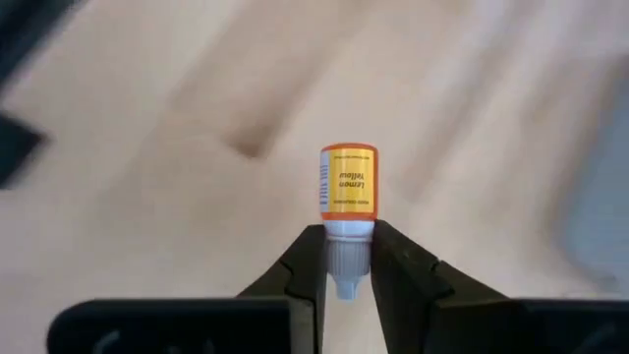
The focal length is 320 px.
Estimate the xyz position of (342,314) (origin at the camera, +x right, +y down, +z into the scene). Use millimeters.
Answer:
(14, 74, 173)

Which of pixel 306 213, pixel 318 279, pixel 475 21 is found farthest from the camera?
pixel 475 21

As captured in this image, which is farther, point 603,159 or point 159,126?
point 603,159

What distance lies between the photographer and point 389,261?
0.078m

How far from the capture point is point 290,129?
15.4 cm

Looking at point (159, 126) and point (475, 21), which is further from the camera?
point (475, 21)

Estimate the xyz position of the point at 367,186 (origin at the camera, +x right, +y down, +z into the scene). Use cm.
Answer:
(1.5, 0.2, 9.4)

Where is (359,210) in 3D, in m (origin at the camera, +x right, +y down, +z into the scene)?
(0.013, 0.009, 0.093)

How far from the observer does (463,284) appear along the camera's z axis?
0.063 metres

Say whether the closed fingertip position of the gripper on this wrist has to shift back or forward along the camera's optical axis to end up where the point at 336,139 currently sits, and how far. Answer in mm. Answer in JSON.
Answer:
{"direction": "forward", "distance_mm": 54}

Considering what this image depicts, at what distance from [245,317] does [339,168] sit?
6.4 cm

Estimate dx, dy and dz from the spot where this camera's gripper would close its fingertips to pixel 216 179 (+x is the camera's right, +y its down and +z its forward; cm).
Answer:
(-5.5, -1.8, 3.4)

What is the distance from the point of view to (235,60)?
142mm

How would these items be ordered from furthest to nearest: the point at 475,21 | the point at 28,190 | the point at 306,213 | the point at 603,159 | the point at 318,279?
the point at 603,159 → the point at 475,21 → the point at 306,213 → the point at 28,190 → the point at 318,279

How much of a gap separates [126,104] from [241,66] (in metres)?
0.050

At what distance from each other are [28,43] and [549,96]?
0.937 feet

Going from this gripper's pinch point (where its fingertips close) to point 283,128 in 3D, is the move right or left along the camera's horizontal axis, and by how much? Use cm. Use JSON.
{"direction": "left", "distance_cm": 2.6}

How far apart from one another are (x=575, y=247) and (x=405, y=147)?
0.177 m

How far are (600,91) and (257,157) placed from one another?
0.263 m

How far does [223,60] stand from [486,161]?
6.59 inches

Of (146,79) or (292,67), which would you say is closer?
(146,79)

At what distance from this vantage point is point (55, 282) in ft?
0.408

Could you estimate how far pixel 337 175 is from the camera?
9.4 centimetres

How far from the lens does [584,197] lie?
22.4 cm

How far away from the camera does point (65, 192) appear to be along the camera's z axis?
12.3 centimetres

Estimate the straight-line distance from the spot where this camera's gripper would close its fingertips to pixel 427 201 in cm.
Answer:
9.6

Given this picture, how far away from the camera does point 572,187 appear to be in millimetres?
231
